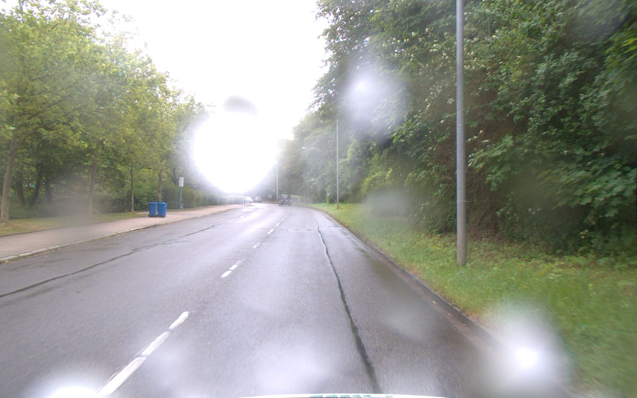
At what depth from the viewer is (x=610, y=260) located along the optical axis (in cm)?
830

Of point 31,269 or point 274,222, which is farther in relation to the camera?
point 274,222

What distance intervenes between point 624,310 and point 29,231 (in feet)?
74.9

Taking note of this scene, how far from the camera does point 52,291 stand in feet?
27.9

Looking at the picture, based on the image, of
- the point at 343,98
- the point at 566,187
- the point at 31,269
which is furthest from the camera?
the point at 343,98

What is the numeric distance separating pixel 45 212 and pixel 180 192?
88.3 ft

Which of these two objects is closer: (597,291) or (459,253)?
(597,291)

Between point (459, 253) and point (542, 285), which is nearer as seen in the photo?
point (542, 285)

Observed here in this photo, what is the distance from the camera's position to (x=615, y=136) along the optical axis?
346 inches

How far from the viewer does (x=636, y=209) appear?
8.37m

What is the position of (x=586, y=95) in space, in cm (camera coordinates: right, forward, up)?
(398, 811, 145)

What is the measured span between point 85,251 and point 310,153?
2288 inches

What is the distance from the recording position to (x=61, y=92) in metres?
21.7

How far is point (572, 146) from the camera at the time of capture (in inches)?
363

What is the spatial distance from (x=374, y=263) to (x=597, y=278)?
550cm

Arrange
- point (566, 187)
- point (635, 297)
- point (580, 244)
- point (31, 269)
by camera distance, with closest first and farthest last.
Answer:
point (635, 297)
point (566, 187)
point (580, 244)
point (31, 269)

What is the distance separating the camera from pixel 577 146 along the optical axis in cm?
917

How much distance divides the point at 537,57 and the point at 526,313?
17.4ft

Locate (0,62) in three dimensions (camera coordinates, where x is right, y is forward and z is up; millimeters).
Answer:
(-11604, 19232, 4554)

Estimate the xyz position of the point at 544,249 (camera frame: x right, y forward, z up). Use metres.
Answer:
(4.28, 10.37, -0.99)

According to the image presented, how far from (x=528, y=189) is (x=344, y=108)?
9.26m

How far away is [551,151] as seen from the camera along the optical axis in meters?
9.23

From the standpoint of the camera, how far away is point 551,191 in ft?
28.5
